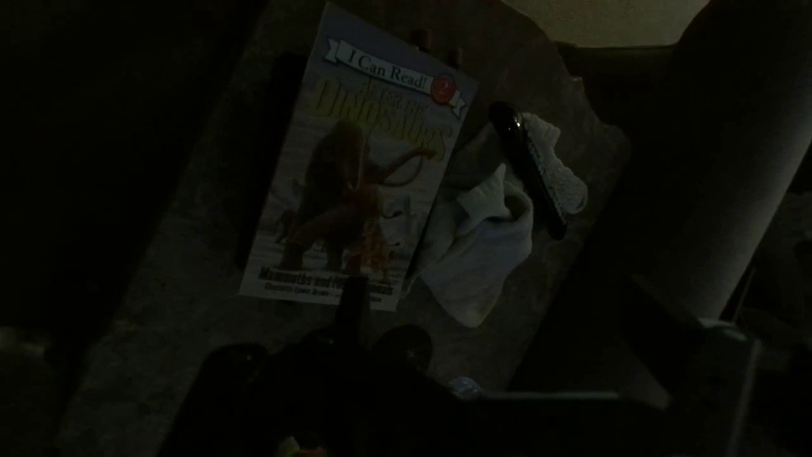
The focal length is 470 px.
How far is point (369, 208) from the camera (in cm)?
39.6
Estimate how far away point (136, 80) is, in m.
0.771
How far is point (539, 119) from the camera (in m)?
0.518
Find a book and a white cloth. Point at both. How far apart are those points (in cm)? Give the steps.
Book: at (384, 99), depth ≈ 37.0 cm
White cloth: at (478, 240), depth ≈ 48.4 cm
Gap across the image ≈ 14.6 cm
Depth gap = 48.4 - 37.0 = 11.4 cm
Distance = √(gap across the image² + depth gap²) = √(14.6² + 11.4²) = 18.5 cm
